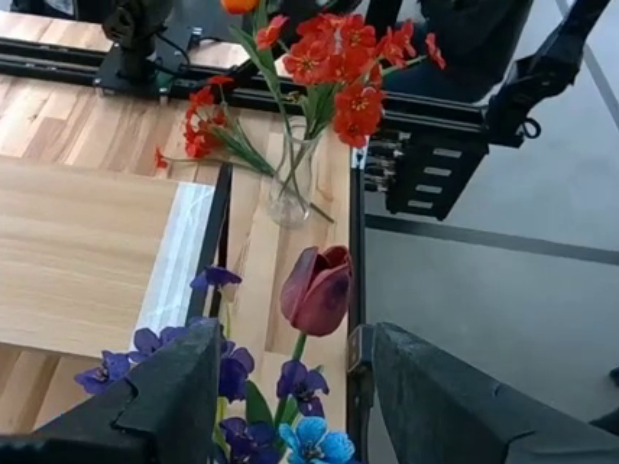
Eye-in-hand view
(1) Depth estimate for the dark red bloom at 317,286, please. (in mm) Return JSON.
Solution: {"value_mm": 225}
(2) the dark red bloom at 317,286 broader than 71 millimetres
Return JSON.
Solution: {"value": false}
